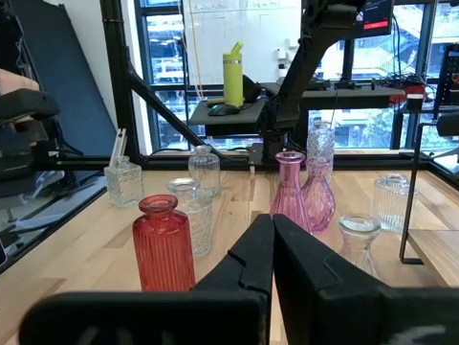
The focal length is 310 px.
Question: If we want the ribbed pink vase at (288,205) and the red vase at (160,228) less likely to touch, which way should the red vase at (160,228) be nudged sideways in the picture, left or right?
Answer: Left.

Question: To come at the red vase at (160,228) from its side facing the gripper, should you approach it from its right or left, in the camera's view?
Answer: Right.

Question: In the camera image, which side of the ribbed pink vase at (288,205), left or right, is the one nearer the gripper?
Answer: Left.

